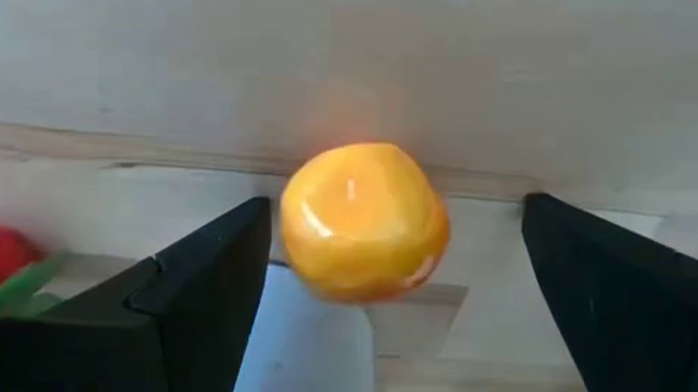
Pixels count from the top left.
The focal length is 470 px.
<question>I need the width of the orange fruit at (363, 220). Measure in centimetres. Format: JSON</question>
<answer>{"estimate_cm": 3.0}</answer>
